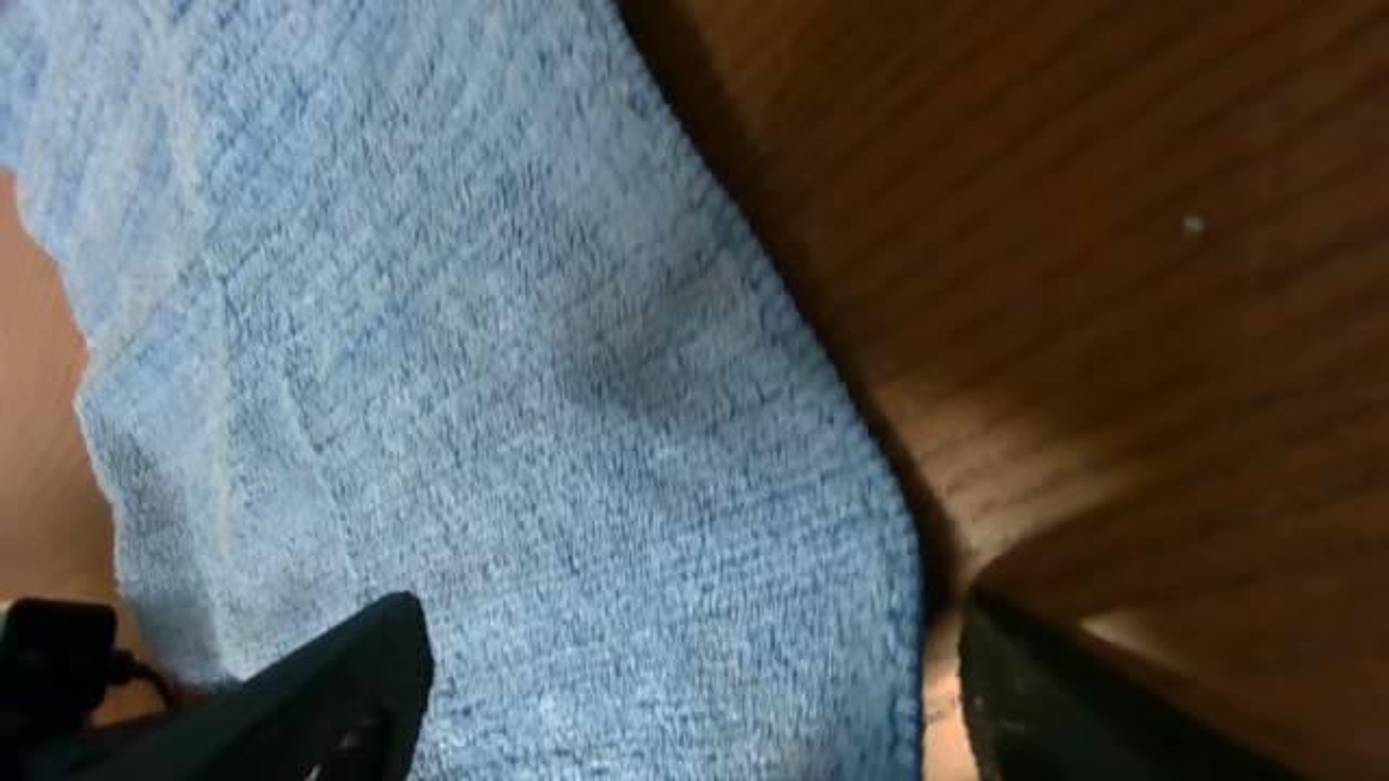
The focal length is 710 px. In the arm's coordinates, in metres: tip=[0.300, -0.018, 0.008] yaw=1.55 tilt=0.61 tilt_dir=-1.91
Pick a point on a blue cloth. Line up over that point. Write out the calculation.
Blue cloth: at (461, 387)
Where the gripper would land: (753, 587)
Gap right in the picture ~ -0.067 m
Gap up in the picture ~ 0.023 m
Picture right, in the arm's axes = (cos(yaw), sin(yaw)) = (cos(1.55), sin(1.55)) = (0.021, 1.000)
Picture up, in the arm's axes = (-sin(yaw), cos(yaw)) = (-1.000, 0.021)
Move = gap right * picture right + gap up * picture up = -0.067 * (0.021, 1.000) + 0.023 * (-1.000, 0.021) = (-0.024, -0.067) m
New position = tip + move = (0.300, -0.018) + (-0.024, -0.067) = (0.276, -0.085) m
Distance to move = sqrt((-0.024)**2 + (-0.067)**2) = 0.071 m
Already lined up (within 0.02 m)? 0.071 >= 0.02, so no
